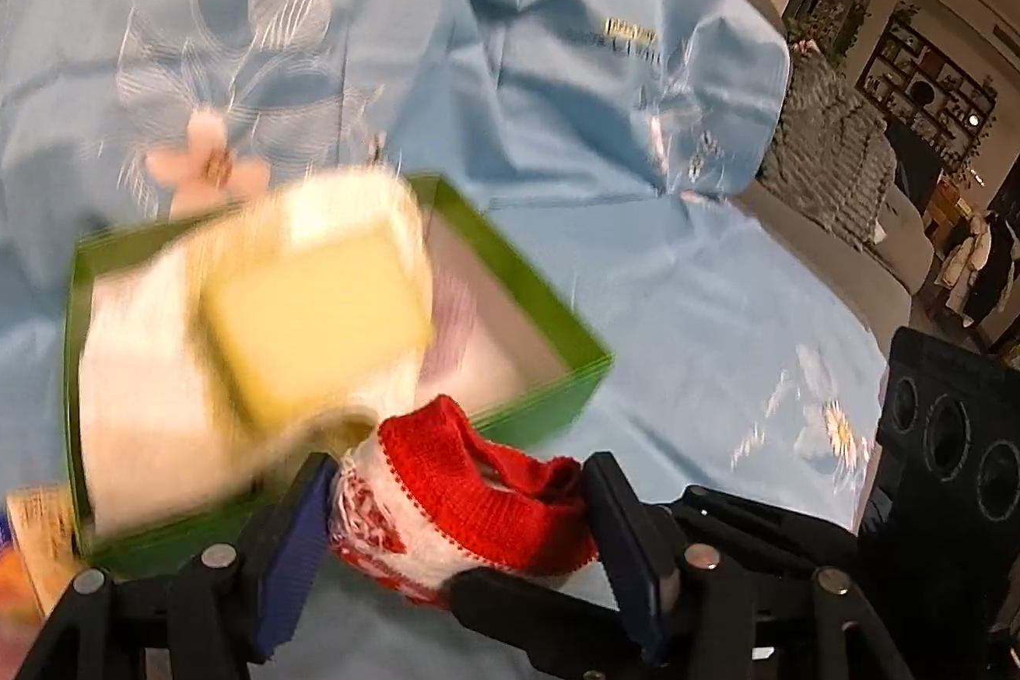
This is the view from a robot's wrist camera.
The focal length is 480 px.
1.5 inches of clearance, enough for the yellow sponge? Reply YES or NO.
NO
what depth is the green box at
12.2 inches
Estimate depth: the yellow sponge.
7.1 inches
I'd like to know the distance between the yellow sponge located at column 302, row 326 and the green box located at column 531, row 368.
6.7 inches
